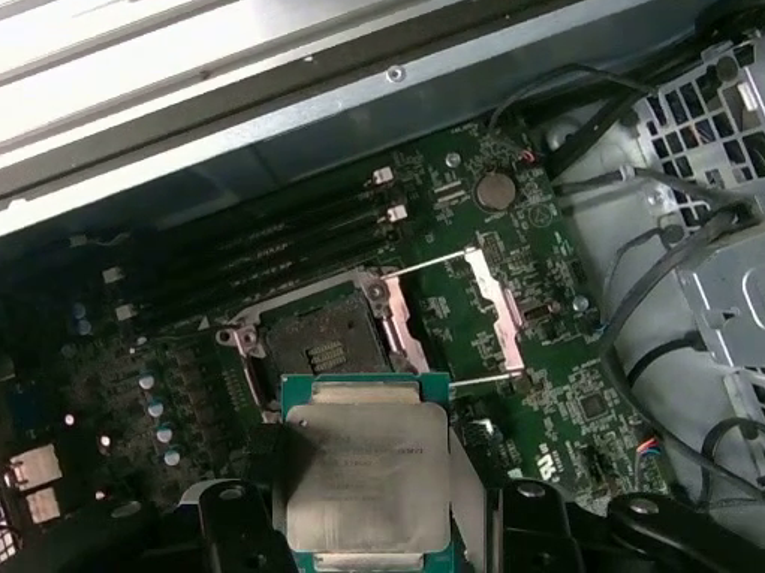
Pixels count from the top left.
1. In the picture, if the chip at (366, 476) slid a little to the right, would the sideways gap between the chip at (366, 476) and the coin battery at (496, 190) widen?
no
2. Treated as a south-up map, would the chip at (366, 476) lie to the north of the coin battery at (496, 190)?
yes
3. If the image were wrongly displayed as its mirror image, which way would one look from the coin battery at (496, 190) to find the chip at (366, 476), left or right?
right
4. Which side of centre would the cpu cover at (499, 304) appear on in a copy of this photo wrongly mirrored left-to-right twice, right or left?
right
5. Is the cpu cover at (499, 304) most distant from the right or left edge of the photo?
left
